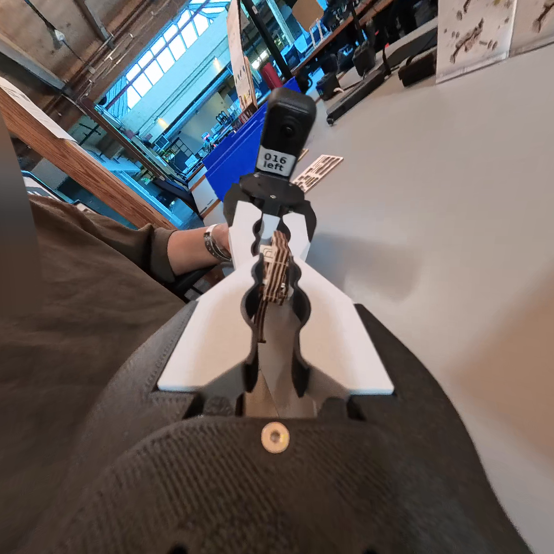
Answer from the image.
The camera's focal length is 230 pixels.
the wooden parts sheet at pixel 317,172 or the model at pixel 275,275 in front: model
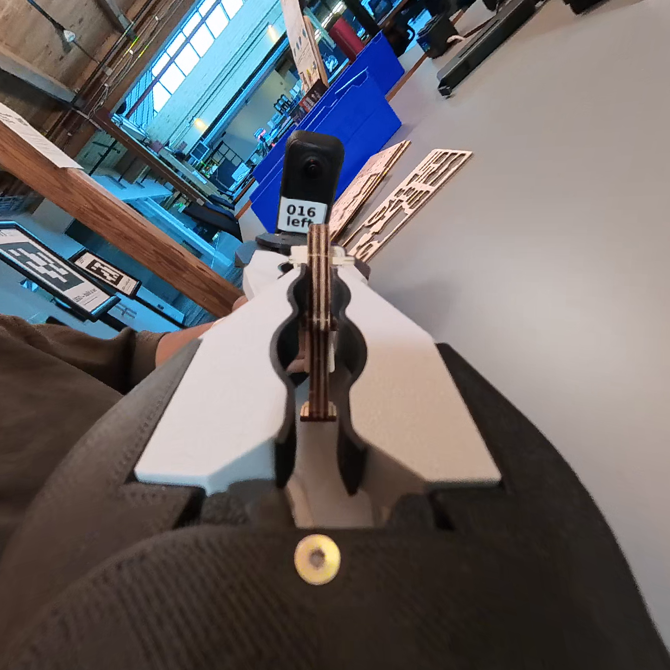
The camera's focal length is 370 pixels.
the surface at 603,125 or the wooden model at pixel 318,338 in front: wooden model at pixel 318,338
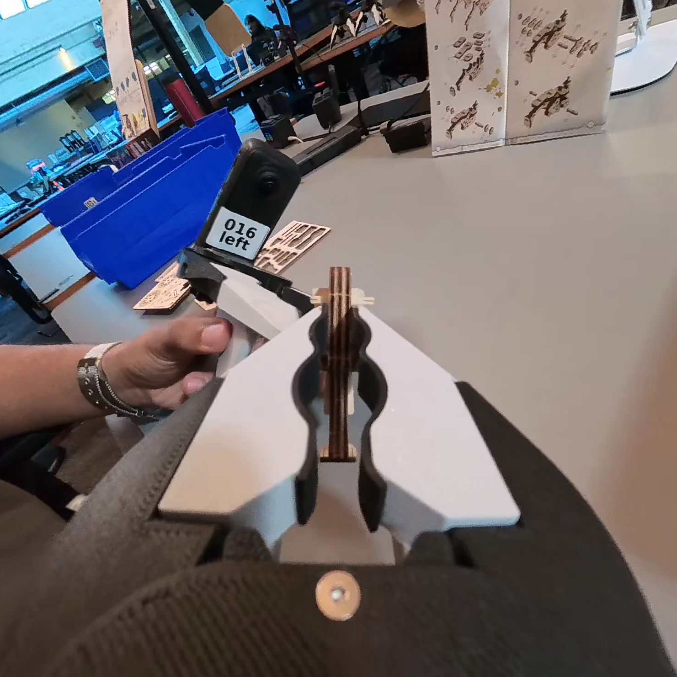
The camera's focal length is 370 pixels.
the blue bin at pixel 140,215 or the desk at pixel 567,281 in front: desk
